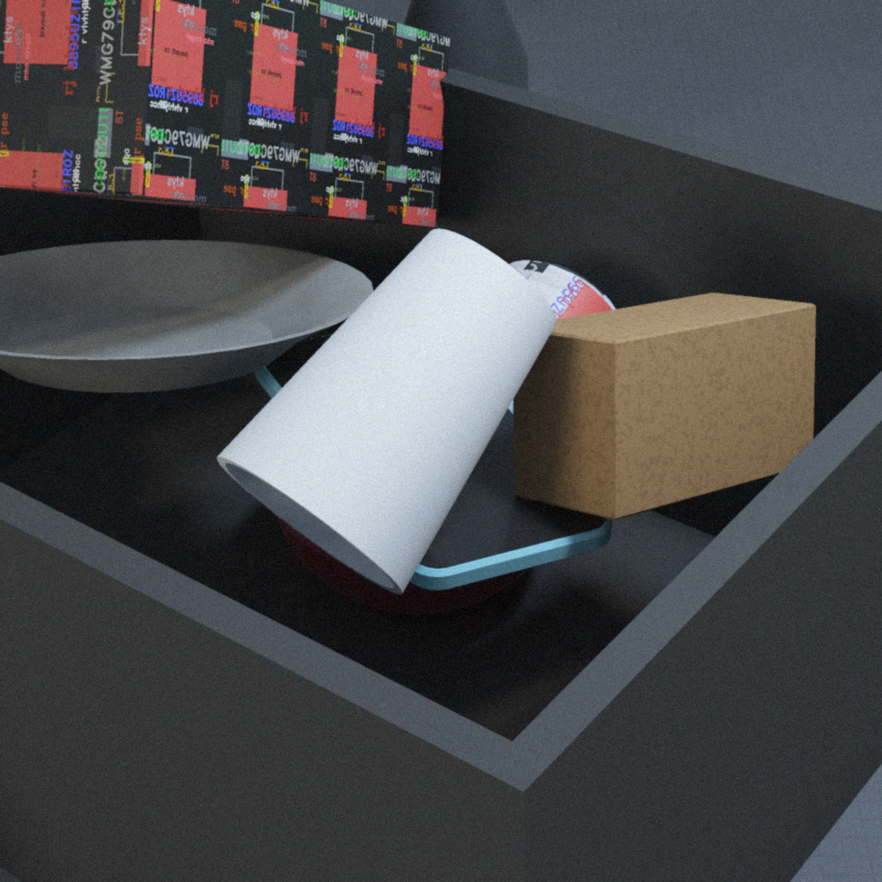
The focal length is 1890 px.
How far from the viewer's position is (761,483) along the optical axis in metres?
0.737

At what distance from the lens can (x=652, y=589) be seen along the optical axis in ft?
2.434

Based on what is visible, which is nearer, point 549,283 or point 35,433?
point 549,283

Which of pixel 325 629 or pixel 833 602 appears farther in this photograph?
pixel 325 629

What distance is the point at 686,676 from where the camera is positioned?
487 mm

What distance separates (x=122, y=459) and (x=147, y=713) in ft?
1.034

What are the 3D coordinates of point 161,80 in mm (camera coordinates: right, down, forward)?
(-86, -111, 584)

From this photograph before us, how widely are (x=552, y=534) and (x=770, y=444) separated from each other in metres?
0.085

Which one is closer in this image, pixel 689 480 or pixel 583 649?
pixel 689 480

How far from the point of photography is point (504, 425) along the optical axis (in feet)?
2.113

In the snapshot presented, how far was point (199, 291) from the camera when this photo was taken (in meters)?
0.725

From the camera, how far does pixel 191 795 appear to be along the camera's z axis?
53.0 cm

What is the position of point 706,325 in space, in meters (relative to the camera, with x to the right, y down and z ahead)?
(0.083, -0.036, 0.593)

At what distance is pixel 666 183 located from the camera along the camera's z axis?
693 millimetres

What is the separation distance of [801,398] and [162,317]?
23.8cm

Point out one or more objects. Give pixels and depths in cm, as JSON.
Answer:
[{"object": "plate", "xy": [163, 311], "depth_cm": 71.2}]

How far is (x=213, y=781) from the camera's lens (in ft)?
1.702

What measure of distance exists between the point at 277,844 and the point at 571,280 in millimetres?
260
